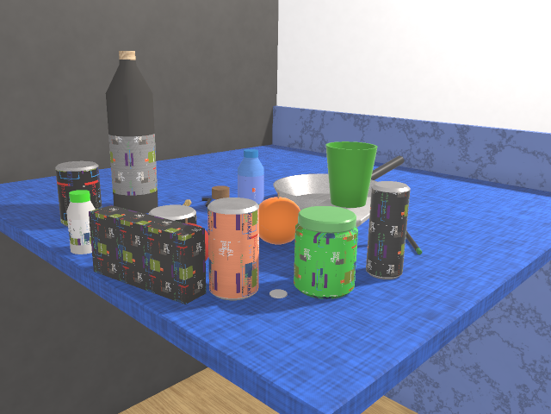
how far away is the bottle at pixel (250, 177) from the camera in this shot

Depth: 103.0 centimetres.

From where this photo was taken, how far away is the jar at pixel (325, 252)?

The camera is 64.3 centimetres from the jar at pixel (325, 252).

Compute the depth of the spot at pixel (169, 221) in camera coordinates.

It's about 67.5 centimetres away.

